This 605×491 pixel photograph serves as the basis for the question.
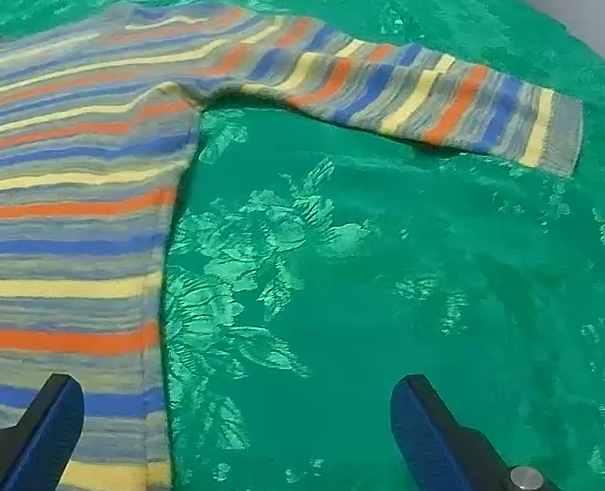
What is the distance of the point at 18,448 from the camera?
0.238ft

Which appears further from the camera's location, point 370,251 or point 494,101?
point 494,101

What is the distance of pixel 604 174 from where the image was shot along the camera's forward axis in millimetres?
260

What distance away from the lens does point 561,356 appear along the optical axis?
18.1 centimetres

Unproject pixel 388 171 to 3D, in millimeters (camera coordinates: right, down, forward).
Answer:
(48, -41, 261)

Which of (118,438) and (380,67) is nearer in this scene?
(118,438)

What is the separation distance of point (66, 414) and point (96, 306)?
10.7cm

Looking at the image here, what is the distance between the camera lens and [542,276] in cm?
20.9

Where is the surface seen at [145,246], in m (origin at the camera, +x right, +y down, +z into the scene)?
(-0.075, 0.000, 0.219)

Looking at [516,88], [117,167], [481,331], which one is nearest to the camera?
[481,331]

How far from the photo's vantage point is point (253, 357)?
185 mm

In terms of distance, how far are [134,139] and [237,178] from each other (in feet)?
0.246

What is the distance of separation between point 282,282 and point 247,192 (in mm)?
64

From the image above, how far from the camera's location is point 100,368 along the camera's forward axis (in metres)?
0.176

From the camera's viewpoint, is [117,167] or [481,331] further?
[117,167]

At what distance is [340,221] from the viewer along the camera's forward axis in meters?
0.236

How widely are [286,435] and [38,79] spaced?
34.8 centimetres

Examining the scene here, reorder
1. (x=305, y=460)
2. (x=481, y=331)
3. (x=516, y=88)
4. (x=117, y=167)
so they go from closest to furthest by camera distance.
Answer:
(x=305, y=460) < (x=481, y=331) < (x=117, y=167) < (x=516, y=88)

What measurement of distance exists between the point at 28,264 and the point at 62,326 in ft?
0.153

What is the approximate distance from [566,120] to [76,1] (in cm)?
57.5

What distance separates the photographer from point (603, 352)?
180 millimetres

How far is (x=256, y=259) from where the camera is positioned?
220 mm

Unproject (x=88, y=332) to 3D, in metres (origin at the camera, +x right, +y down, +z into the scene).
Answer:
(-0.091, 0.038, 0.187)
